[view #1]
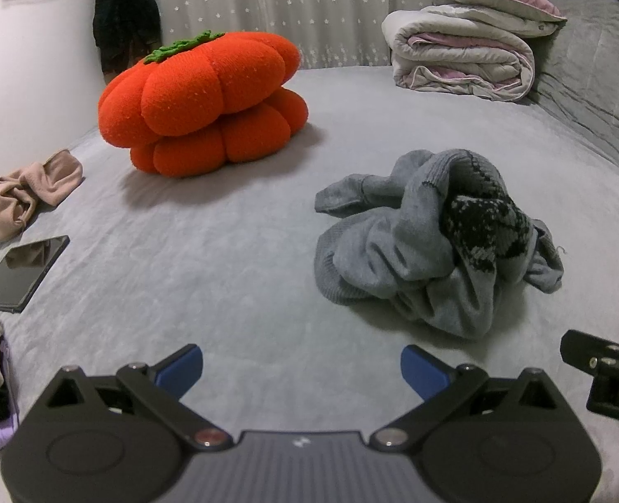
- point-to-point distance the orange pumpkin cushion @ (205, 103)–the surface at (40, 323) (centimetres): 37.1
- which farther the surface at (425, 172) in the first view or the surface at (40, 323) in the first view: surface at (40, 323) in the first view
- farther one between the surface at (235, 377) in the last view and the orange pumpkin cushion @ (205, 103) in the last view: orange pumpkin cushion @ (205, 103) in the last view
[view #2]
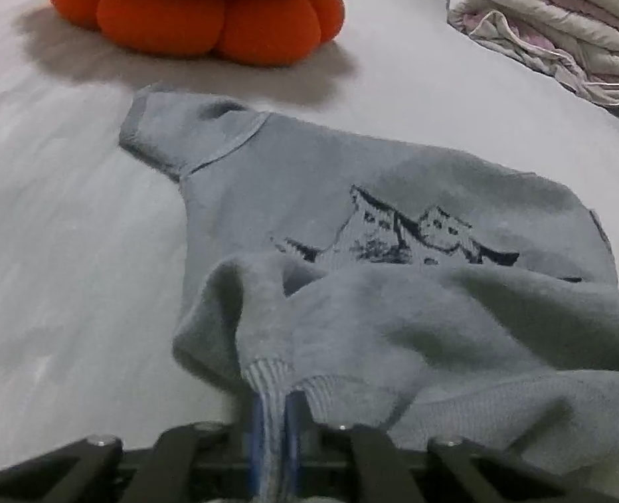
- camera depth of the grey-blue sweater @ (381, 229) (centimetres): 36.3
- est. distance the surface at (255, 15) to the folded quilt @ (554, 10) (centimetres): 75.6
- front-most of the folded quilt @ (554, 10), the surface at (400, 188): surface at (400, 188)
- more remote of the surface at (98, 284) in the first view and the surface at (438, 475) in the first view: surface at (98, 284) in the first view
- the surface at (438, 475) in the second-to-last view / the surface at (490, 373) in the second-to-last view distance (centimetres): 19.8
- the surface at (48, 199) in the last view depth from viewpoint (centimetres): 29.2
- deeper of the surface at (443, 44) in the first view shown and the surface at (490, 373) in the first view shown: surface at (443, 44) in the first view shown
